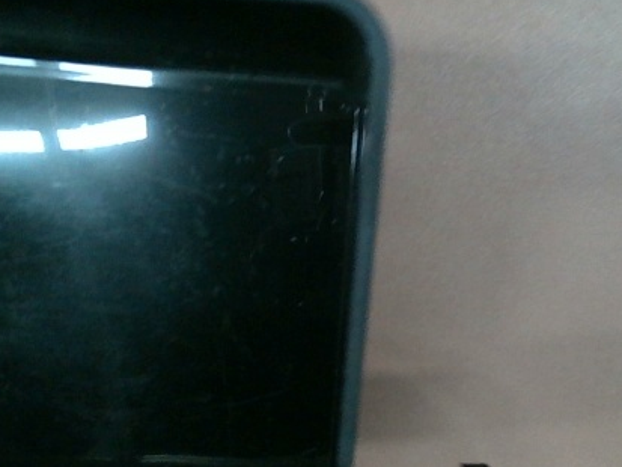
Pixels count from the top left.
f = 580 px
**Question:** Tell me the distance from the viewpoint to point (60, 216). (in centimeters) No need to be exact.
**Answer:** 23 cm

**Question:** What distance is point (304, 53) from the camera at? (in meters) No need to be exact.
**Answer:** 0.20 m

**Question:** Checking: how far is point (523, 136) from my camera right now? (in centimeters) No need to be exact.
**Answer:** 21 cm

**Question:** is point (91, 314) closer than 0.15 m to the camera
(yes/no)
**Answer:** No

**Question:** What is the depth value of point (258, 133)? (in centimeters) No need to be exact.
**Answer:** 22 cm

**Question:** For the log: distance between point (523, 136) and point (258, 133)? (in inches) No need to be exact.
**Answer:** 4 in

